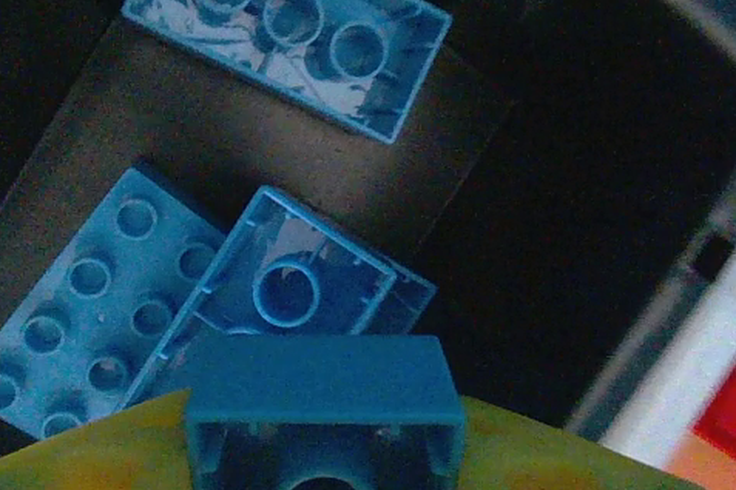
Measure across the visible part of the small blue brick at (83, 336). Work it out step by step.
Real size ≈ 6.2 cm
Edge pixels: (15, 424), (186, 206)
Apparent size = √((186 - 15)² + (424 - 206)²) = 277 px
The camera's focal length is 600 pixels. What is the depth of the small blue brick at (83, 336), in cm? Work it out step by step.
Depth = focal length · real size / apparent size = 600 · 6.2 / 277 = 13.4 cm
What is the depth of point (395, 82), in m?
0.14
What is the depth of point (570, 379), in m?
0.10
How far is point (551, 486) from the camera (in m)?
0.07
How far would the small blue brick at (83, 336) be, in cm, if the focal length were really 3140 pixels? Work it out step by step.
Depth = focal length · real size / apparent size = 3140 · 6.2 / 277 = 70.3 cm
